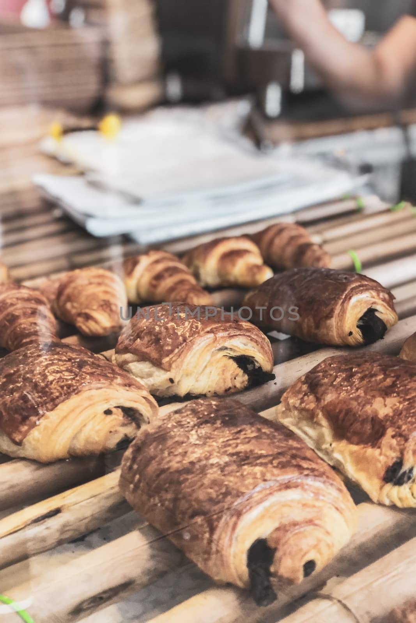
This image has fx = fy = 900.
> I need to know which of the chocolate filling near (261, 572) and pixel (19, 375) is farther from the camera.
pixel (19, 375)
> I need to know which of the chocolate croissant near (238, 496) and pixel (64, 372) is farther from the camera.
pixel (64, 372)
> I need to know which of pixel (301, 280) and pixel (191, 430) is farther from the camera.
pixel (301, 280)
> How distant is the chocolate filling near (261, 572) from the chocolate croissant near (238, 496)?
0.031 meters
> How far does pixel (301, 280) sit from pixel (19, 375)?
0.184 meters
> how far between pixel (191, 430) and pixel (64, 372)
0.071 meters
